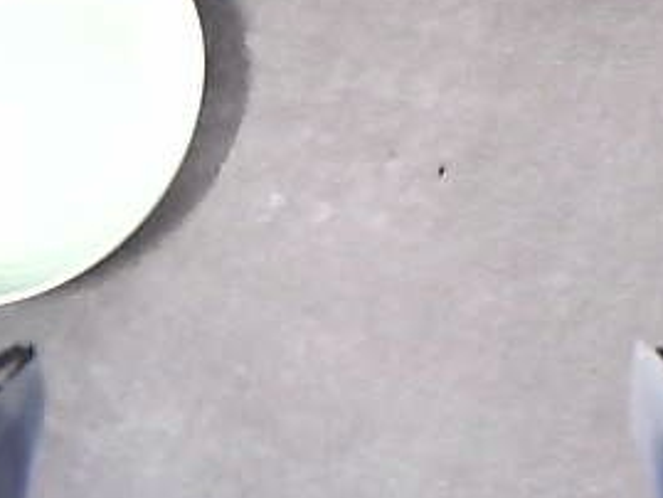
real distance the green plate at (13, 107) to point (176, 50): 3.6 inches.
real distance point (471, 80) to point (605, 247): 3.8 inches.
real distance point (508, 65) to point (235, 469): 8.2 inches.
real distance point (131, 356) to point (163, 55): 5.7 inches.
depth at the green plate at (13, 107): 21.7 inches.
